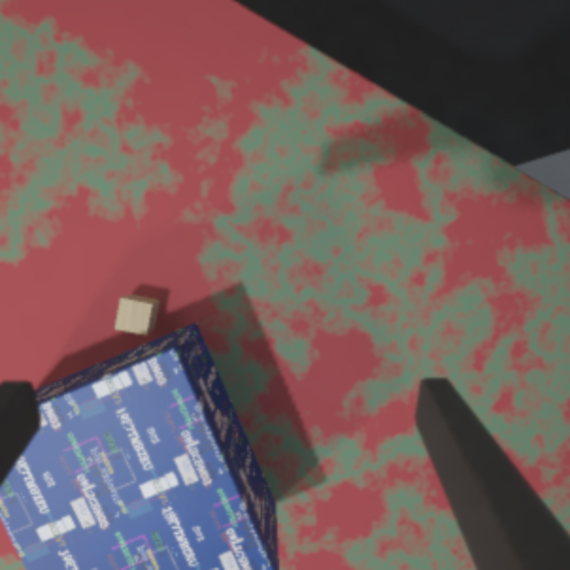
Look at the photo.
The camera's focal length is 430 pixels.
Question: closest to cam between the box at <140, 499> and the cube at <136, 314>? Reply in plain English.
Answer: That would be the box.

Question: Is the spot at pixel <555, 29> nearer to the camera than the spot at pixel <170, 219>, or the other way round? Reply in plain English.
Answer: The spot at pixel <170, 219> is nearer the lens.

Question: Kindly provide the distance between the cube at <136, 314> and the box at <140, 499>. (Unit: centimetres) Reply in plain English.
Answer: About 9.9 cm, straight-line.

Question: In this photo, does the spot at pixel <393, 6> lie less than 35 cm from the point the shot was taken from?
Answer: no

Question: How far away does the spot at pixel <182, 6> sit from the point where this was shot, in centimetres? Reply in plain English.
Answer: That's 25.8 cm.

